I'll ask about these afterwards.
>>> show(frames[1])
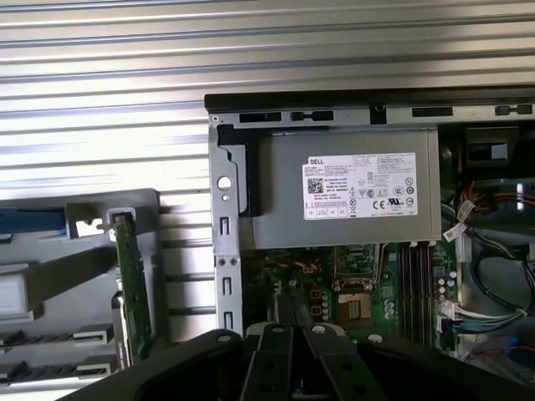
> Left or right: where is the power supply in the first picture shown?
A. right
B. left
A
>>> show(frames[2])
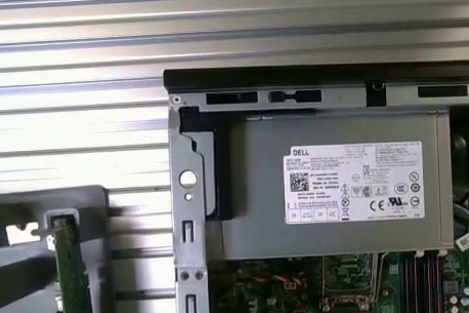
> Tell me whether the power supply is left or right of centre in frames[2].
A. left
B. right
B
